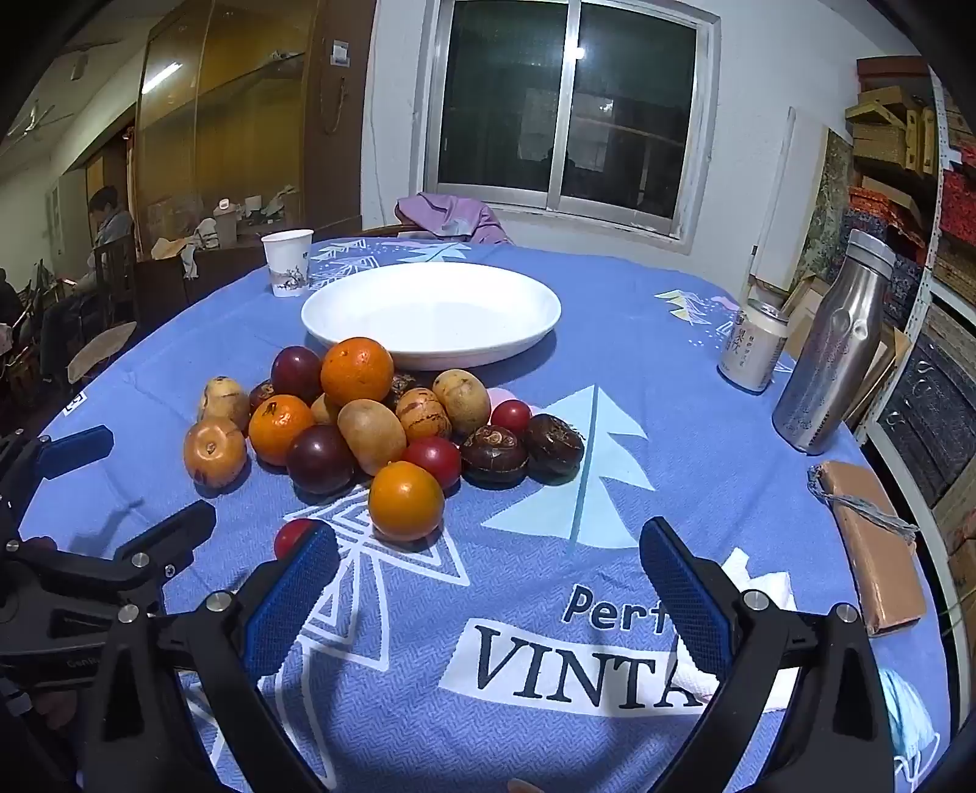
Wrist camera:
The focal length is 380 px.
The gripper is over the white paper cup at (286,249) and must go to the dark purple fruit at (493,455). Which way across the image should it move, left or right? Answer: right
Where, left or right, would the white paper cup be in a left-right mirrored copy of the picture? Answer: right
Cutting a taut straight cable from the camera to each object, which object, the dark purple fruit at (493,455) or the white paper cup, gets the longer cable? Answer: the white paper cup
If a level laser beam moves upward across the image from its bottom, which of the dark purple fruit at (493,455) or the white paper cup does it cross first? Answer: the dark purple fruit
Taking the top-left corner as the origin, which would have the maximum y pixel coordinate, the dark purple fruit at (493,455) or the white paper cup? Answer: the dark purple fruit
